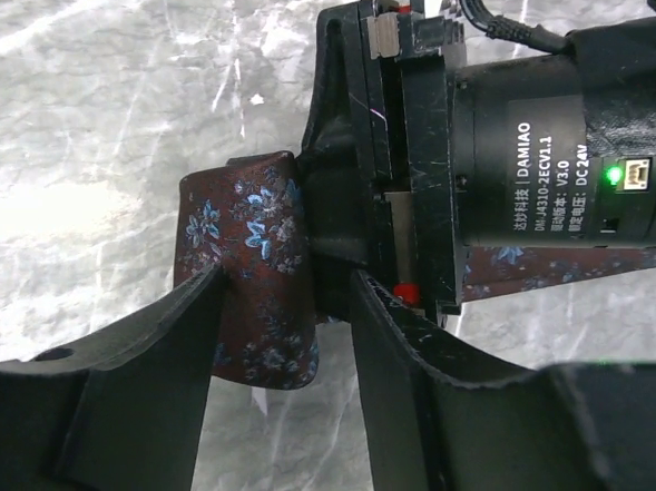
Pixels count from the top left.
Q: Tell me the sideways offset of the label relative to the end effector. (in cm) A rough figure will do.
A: right: 7
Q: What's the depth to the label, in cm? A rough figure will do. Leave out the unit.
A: 11
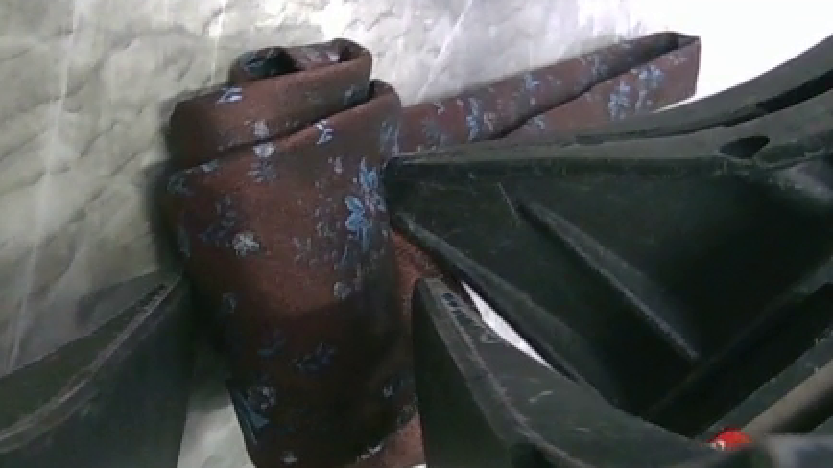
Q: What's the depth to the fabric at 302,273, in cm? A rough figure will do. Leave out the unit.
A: 14
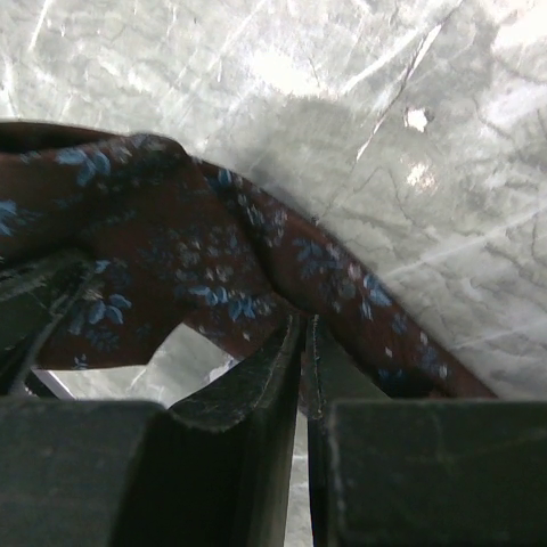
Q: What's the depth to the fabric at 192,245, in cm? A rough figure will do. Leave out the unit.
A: 14
